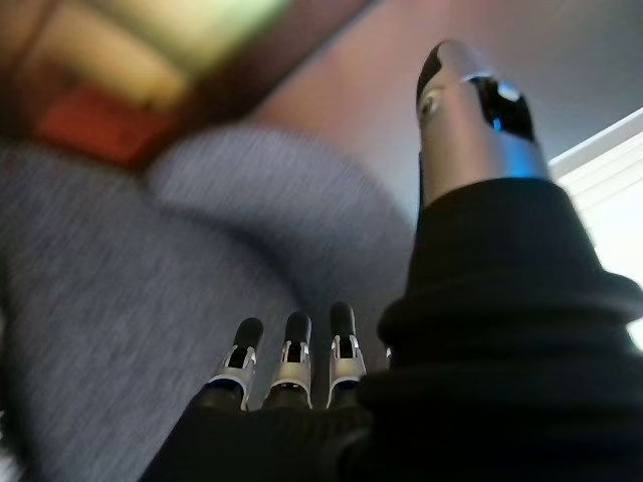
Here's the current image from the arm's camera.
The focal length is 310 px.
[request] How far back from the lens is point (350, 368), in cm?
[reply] 11.5 centimetres
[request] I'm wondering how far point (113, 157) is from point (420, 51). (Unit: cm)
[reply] 104.3 centimetres
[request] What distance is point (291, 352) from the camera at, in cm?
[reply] 13.3 centimetres
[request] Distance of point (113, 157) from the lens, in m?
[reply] 1.030 metres
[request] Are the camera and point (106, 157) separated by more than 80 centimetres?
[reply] yes
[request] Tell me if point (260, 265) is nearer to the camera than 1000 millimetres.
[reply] yes
